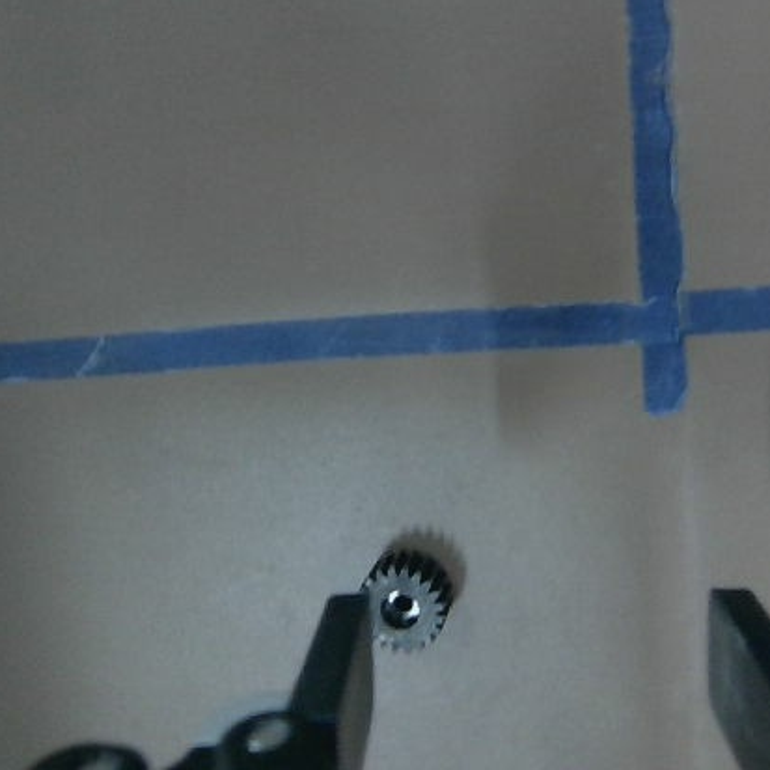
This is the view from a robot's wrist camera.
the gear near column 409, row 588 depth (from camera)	0.21m.
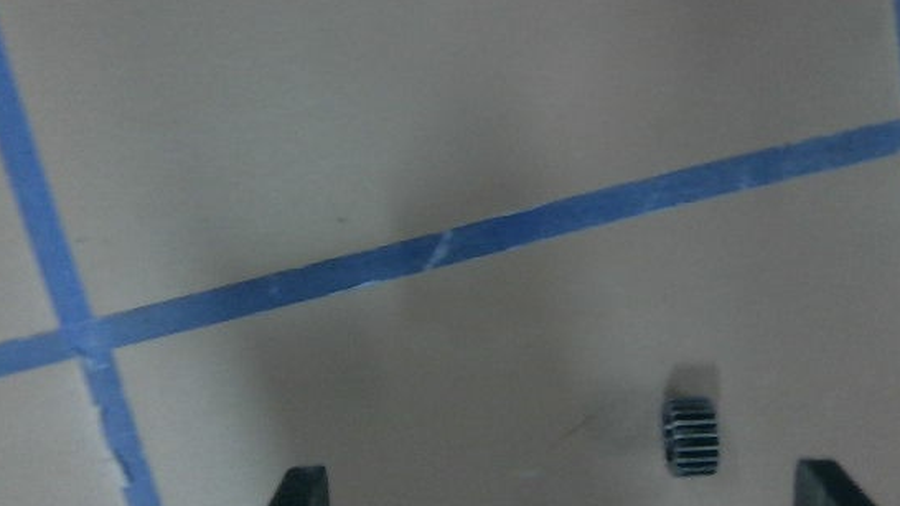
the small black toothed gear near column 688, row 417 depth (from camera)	0.22m.
